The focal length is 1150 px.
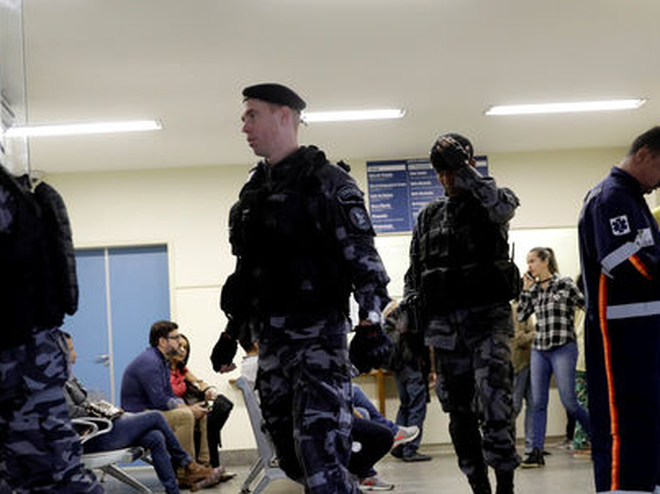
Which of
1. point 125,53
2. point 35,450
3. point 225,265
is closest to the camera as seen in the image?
point 35,450

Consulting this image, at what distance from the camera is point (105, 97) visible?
8.80 m

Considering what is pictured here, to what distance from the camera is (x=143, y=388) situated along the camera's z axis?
315 inches

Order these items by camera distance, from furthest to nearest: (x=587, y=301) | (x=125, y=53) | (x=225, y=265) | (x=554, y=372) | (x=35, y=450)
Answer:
(x=225, y=265)
(x=554, y=372)
(x=125, y=53)
(x=587, y=301)
(x=35, y=450)

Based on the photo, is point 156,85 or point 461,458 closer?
point 461,458

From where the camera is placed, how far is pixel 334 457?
3.41 metres

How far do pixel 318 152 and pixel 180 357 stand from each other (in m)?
5.38

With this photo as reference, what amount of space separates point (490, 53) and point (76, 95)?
10.1ft

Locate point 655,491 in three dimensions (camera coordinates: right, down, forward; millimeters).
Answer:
(1155, 868, 3997)

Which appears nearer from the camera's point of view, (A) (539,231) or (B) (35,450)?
(B) (35,450)

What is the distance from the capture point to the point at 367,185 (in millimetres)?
11835

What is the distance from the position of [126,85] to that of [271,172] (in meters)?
5.17

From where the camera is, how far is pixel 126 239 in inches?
459

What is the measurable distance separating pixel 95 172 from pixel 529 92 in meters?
4.74

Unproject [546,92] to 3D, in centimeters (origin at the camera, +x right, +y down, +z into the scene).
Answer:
(175, -125, 928)

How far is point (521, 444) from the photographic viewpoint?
35.5 ft

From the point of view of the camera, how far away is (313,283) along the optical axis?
135 inches

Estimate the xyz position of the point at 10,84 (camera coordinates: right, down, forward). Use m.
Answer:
(-1.07, -0.54, 3.93)

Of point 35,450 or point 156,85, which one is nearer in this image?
point 35,450

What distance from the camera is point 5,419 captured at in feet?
10.4

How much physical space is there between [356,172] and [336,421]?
844cm

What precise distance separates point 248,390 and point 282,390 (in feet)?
11.8

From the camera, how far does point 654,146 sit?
413cm
